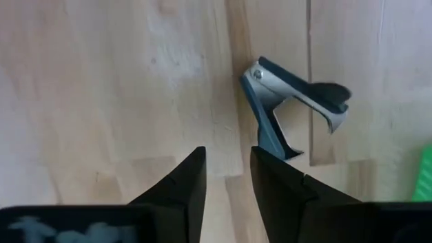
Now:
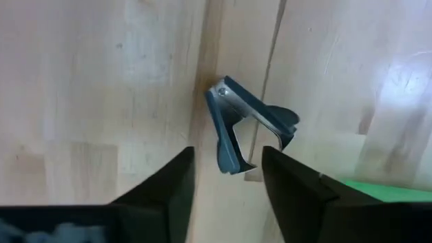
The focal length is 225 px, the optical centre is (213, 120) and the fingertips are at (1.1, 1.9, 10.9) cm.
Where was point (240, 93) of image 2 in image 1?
[277, 73]
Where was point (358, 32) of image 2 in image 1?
out of view
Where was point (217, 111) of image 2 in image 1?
[254, 95]
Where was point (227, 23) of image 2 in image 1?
[250, 3]
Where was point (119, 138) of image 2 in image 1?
[174, 147]
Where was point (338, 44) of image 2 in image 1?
out of view
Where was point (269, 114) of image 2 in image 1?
[313, 92]
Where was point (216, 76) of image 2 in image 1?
[253, 60]
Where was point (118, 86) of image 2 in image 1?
[160, 98]
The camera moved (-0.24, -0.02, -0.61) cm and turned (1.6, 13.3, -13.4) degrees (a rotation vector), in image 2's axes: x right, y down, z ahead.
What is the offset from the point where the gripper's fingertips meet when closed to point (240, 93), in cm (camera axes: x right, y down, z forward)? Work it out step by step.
In image 1: (277, 73)
Lens distortion: small
With the camera's turn undone = (277, 73) rotated by (-1.6, -13.3, 13.4) degrees = (231, 91)
Disparity in x = 231 - 240 = -9 px, too small to triangulate
Depth by eye ~ 11.2 cm
Right of the camera = (x - centre x) * depth / focal length = (240 - 213) * 11.2 / 225 = 1.3 cm
Down from the camera = (y - centre y) * depth / focal length = (93 - 120) * 11.2 / 225 = -1.3 cm
From the fingertips = (right, down, depth) - fingertips = (1.3, -1.3, 11.2) - (1.1, 1.9, 10.9) = (0.2, -3.2, 0.3) cm
Between the fingers? no
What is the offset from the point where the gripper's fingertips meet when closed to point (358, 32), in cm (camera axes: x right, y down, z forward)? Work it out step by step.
In image 1: out of view, so can't triangulate
Depth by eye ~ 14.2 cm
Right of the camera ~ 9.3 cm
Down from the camera ~ -5.6 cm
From the fingertips = (right, down, depth) - fingertips = (9.3, -5.6, 14.2) - (1.1, 1.9, 10.9) = (8.2, -7.5, 3.3) cm
Between the fingers? no
